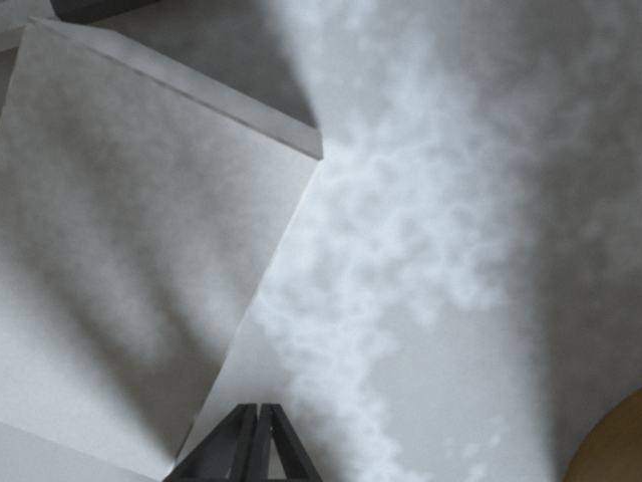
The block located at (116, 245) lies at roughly 7 cm from the camera.
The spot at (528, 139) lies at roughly 9 cm from the camera.
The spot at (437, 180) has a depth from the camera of 9 cm.
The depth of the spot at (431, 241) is 10 cm.
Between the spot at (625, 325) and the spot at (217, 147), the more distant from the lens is the spot at (625, 325).
